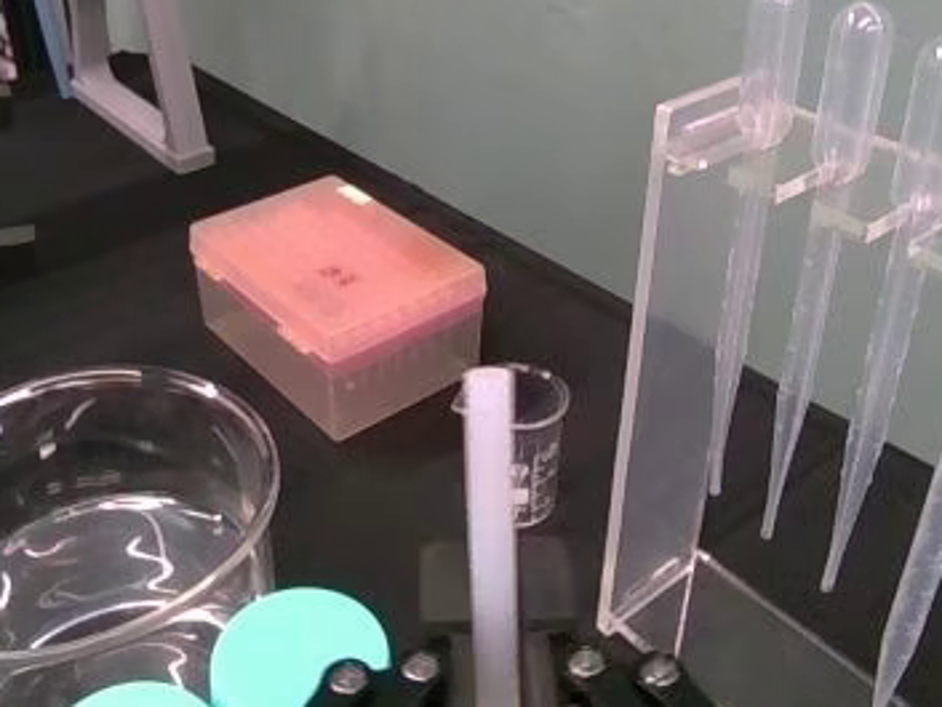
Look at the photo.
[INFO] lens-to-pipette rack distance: 0.32 m
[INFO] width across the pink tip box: 0.13 m
